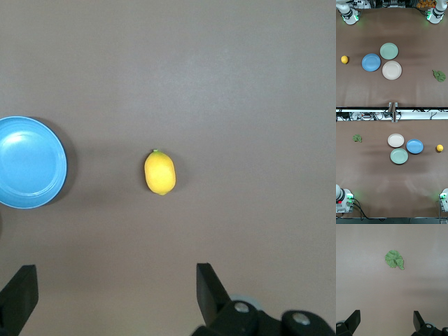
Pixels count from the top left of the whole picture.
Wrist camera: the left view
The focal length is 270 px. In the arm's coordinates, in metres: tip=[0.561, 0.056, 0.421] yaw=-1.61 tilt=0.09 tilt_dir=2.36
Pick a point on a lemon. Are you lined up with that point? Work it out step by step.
Lemon: pixel (159, 173)
Where the gripper would land: (141, 159)
Offset right in the picture ≈ 0.038 m
Offset up in the picture ≈ -0.018 m
Picture right, in the arm's axes = (cos(yaw), sin(yaw)) = (cos(-1.61), sin(-1.61)) = (-0.039, -0.999)
Picture up, in the arm's axes = (-sin(yaw), cos(yaw)) = (0.999, -0.039)
Move = offset right × picture right + offset up × picture up = 0.038 × (-0.039, -0.999) + (-0.018) × (0.999, -0.039) = (-0.019, -0.037) m
Target = tip + move = (0.561, 0.056) + (-0.019, -0.037) = (0.542, 0.019) m
Length of the move = √((-0.019)² + (-0.037)²) = 0.042 m
Lined up (within 0.02 m)? 0.042 ≥ 0.02, so no
